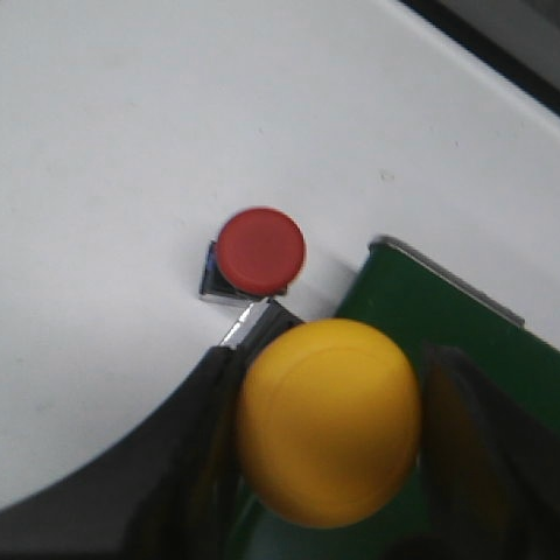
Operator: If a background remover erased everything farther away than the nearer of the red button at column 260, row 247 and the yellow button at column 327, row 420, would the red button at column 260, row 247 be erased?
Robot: Yes.
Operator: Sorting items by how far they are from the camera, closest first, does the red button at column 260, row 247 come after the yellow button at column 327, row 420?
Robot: Yes.
